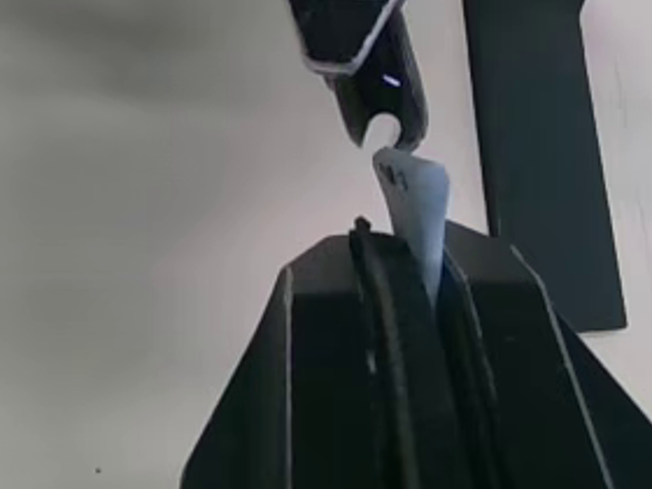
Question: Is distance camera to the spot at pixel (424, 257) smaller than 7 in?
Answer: Yes

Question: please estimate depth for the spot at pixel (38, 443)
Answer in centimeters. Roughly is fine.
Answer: About 14 cm.

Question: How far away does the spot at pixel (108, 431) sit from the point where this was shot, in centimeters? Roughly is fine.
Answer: I'd estimate 15 cm.

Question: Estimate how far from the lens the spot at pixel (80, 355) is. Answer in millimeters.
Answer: Roughly 149 mm from the viewpoint.

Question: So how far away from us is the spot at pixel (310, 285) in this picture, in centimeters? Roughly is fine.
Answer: About 8 cm.

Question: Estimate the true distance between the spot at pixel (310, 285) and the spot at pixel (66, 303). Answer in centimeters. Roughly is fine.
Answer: Estimated: 8 cm.

